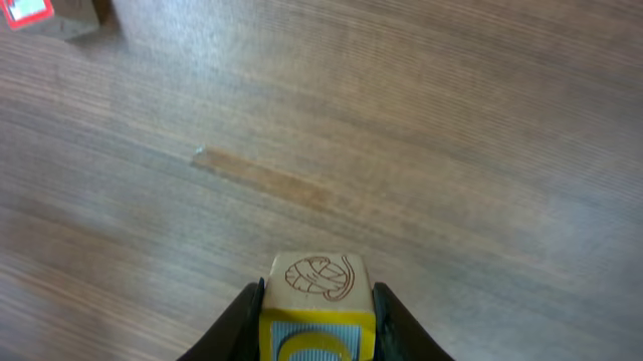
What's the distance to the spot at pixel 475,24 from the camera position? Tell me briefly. 166 mm from the camera.
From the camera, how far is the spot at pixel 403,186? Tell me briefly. The spot at pixel 403,186 sits about 192 mm away.
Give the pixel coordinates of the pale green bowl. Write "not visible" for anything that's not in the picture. not visible
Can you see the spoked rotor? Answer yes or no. no
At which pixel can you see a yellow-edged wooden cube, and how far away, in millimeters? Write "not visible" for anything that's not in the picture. 313,279, 92 mm
